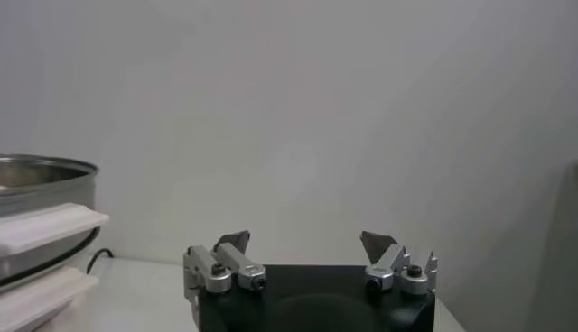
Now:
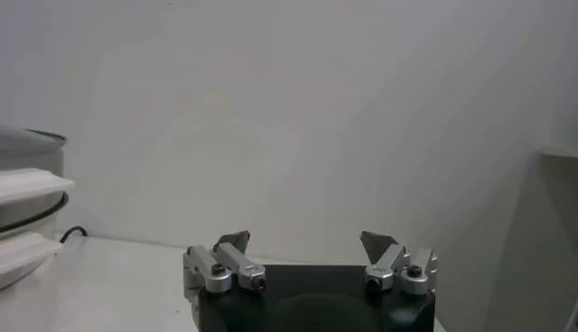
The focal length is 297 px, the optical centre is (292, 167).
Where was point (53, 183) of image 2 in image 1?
[91, 219]
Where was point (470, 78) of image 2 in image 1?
[495, 88]
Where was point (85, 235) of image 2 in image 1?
[111, 256]
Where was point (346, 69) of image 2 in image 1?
[367, 84]
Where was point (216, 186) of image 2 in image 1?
[238, 205]
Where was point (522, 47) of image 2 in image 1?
[551, 55]
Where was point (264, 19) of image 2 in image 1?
[283, 38]
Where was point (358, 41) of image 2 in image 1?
[378, 56]
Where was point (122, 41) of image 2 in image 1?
[144, 65]
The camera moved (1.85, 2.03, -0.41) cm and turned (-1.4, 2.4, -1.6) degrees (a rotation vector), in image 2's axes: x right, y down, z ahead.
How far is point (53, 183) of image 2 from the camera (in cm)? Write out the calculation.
In image 1: (91, 219)
Lens distortion: small
Corrected for the turn = (91, 219) rotated by (1.4, -2.4, 1.6) degrees = (72, 207)
Disparity in y = 207 - 183 = 24 px
Pixels from centre = 207 - 167 = 40 px
Depth = (focal length * move down - pixels from centre * move ahead) / disparity = (297 * 2.03 - 40 * (-0.41)) / 24 = (602.91 - (-16.4)) / 24 = 619.31 / 24 = 25.8 cm
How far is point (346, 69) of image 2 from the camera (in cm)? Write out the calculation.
In image 1: (367, 84)
Lens distortion: small
Corrected for the turn = (367, 84) rotated by (1.4, -2.4, 1.6) degrees = (357, 79)
Disparity in x = 357 - 346 = 11 px
Pixels from centre = 357 - 292 = 65 px
Depth = (focal length * move right - pixels from centre * move ahead) / disparity = (297 * 1.85 - 65 * (-0.41)) / 11 = (549.45 - (-26.65)) / 11 = 576.1 / 11 = 52.4 cm
